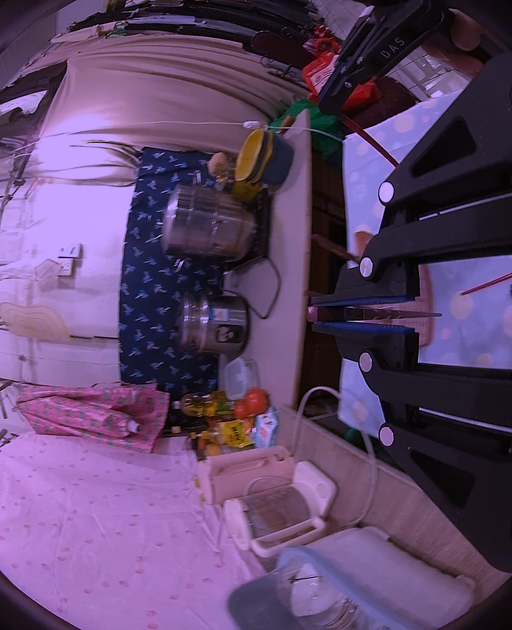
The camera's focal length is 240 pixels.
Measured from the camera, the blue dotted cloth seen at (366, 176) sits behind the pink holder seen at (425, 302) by 13.9 cm.
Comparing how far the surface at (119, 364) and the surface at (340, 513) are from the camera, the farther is the surface at (119, 364).
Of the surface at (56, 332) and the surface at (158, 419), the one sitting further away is the surface at (158, 419).
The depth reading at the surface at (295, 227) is 71.2 cm.
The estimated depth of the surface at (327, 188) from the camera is 84.8 cm.
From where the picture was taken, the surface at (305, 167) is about 67.0 cm away.
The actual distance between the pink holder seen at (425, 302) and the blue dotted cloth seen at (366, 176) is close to 34.4 cm.
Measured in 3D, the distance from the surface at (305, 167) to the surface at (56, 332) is 116.5 cm.
